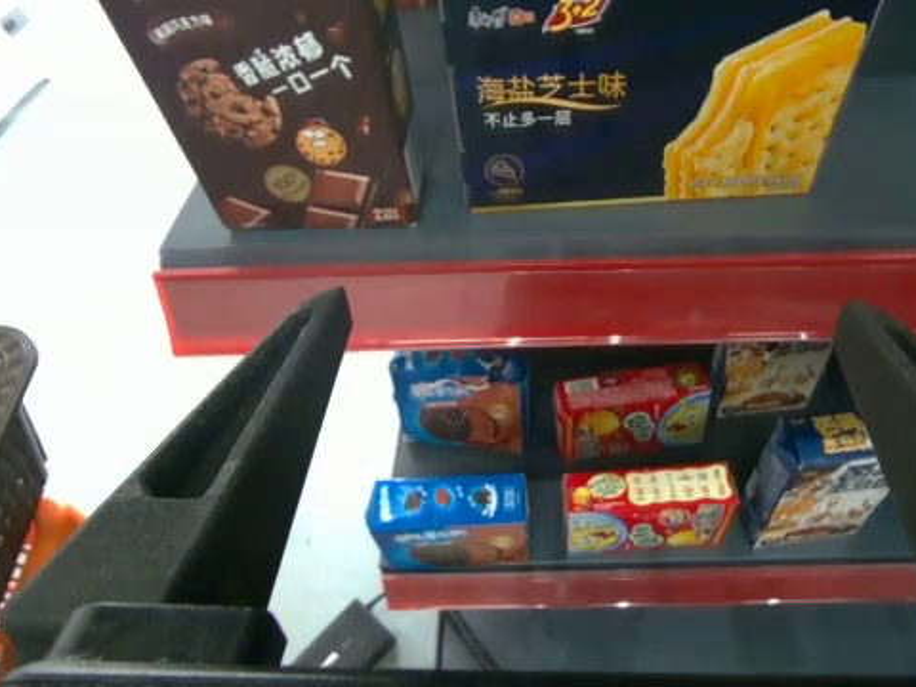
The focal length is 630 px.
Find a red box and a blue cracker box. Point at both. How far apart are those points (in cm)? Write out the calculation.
Red box: at (628, 411), depth ≈ 59.5 cm
Blue cracker box: at (447, 521), depth ≈ 51.4 cm
Difference in the image plane ≈ 18.1 cm
Depth difference = 59.5 - 51.4 = 8.1 cm
Straight-line distance = √(difference in the image plane² + depth difference²) = √(18.1² + 8.1²) = 19.8 cm
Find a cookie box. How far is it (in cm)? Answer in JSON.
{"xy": [815, 487], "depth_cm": 50.2}
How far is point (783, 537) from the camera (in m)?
0.571
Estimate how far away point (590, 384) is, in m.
0.599
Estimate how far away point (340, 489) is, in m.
1.164
